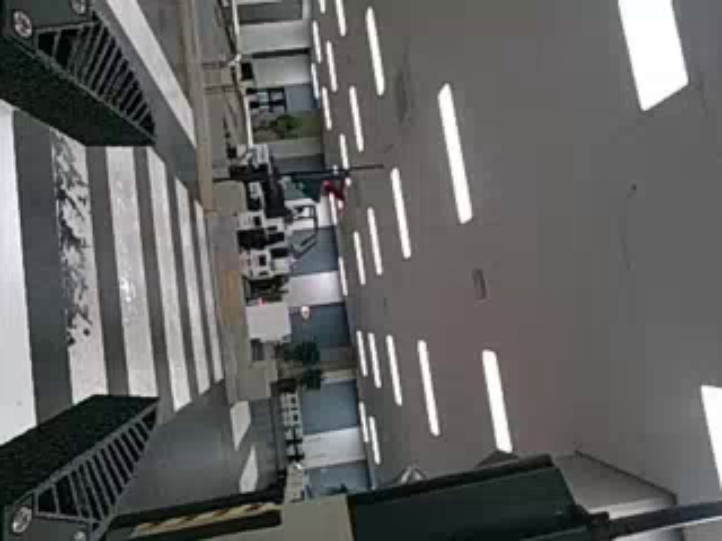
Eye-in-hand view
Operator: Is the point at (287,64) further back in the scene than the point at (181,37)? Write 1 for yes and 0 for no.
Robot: 1
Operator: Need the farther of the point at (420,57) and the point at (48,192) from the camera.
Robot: The farther one is the point at (420,57).
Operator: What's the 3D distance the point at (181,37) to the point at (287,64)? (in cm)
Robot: My estimate is 793 cm.
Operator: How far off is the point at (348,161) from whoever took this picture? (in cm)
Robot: The depth is 1082 cm.
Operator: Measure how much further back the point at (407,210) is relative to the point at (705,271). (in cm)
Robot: Around 465 cm, I think.
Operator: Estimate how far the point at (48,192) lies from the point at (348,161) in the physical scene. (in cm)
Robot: That's roughly 891 cm.
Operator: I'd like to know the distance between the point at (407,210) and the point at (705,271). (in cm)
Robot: Somewhere around 478 cm.
